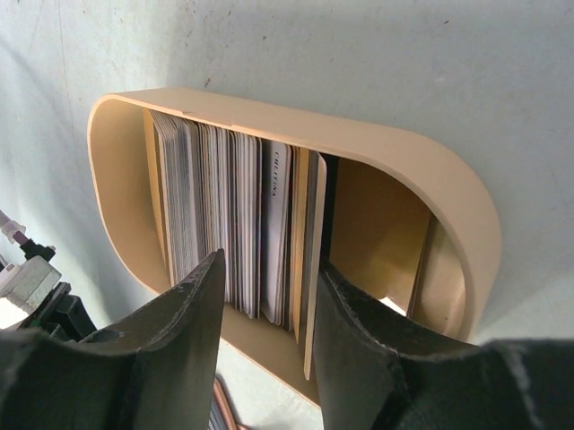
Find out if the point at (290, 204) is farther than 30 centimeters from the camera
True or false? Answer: False
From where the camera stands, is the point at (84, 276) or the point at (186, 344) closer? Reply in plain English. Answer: Checking the point at (84, 276) against the point at (186, 344), the one with less depth is the point at (186, 344).
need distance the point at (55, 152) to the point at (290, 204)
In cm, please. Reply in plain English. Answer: A straight line from the point at (55, 152) to the point at (290, 204) would be 29.2 centimeters long.
